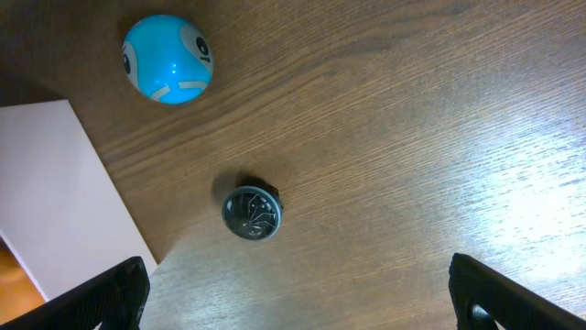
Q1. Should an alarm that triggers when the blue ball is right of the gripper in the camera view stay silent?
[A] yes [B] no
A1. A

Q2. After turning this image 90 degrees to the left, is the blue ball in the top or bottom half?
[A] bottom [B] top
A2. A

